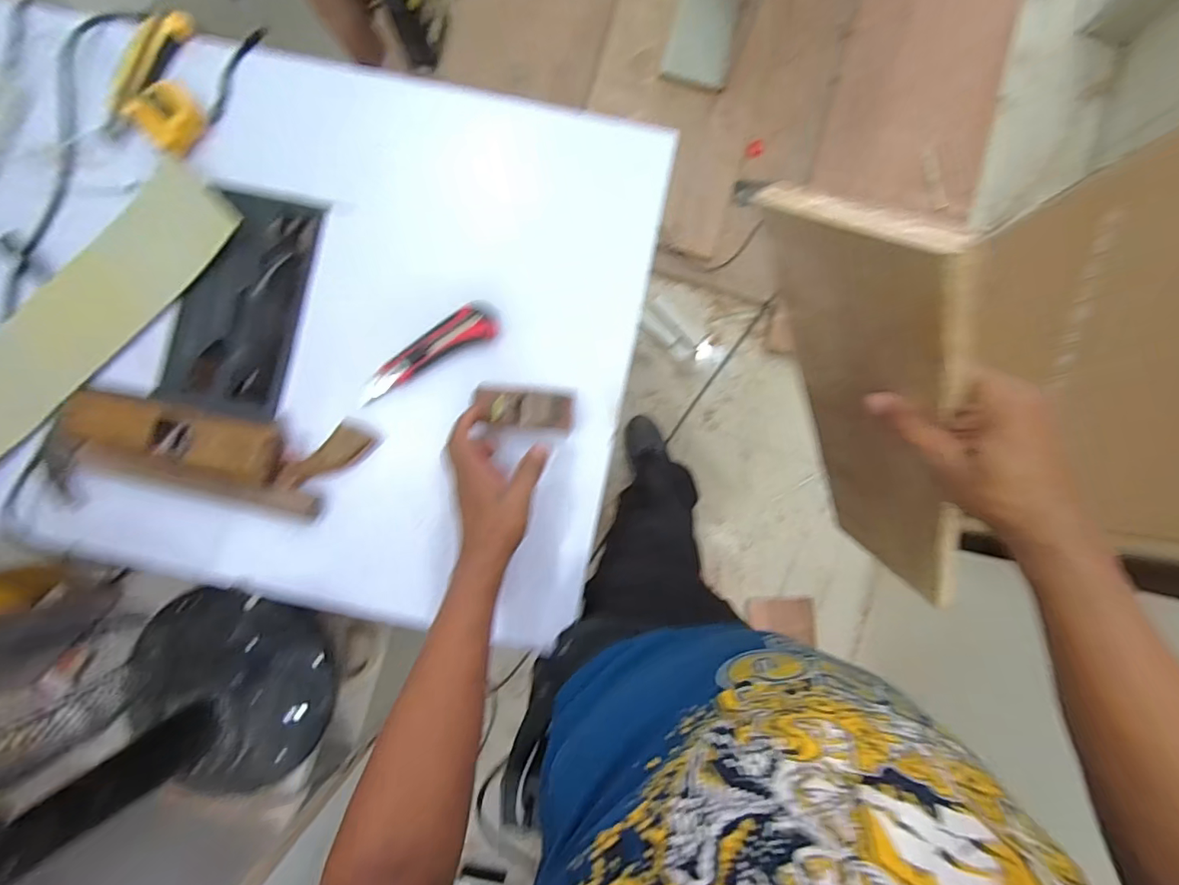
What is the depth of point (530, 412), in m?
0.551
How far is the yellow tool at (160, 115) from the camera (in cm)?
57.4
